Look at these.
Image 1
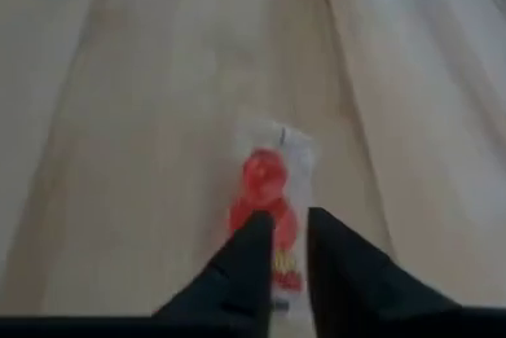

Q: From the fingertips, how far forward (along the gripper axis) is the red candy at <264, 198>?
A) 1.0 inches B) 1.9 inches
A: B) 1.9 inches
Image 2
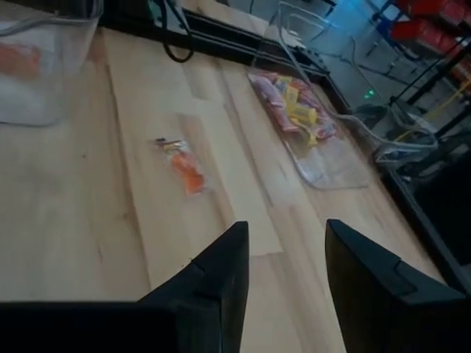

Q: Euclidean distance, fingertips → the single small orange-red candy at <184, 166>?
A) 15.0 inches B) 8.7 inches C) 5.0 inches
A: B) 8.7 inches
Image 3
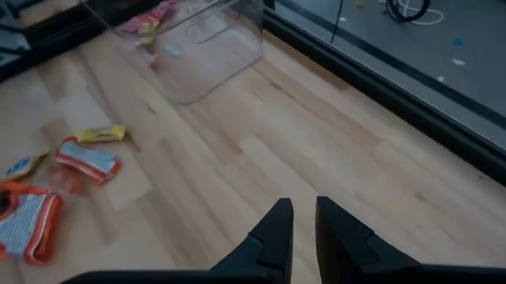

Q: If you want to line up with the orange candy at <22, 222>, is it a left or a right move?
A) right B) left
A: B) left
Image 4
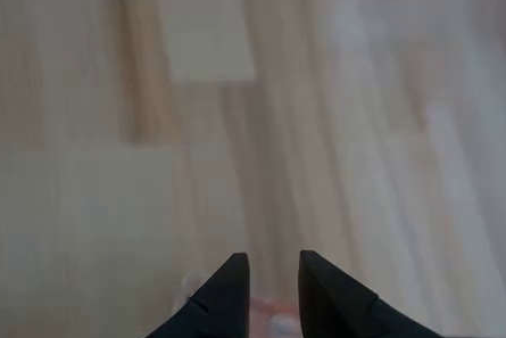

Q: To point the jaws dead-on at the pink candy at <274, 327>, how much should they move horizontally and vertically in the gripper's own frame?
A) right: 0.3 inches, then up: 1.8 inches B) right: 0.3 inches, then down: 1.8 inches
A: B) right: 0.3 inches, then down: 1.8 inches
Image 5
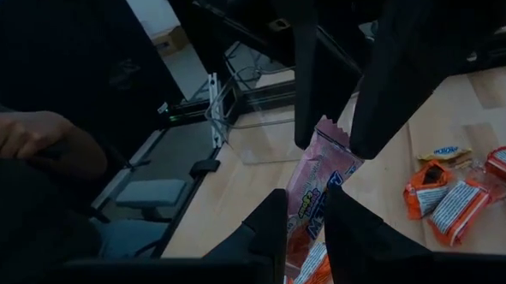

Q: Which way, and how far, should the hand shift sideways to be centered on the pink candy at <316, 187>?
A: right: 0.3 inches
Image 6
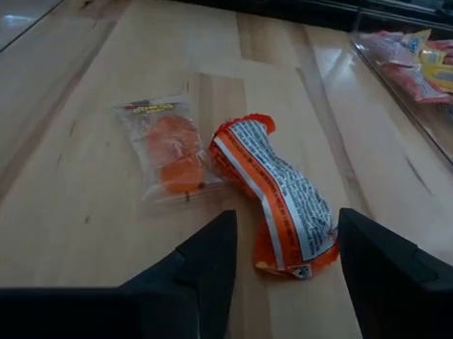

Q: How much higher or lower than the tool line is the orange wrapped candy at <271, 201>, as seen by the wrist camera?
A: up: 0.3 inches
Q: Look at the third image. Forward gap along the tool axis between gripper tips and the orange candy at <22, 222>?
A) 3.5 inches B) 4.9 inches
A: B) 4.9 inches
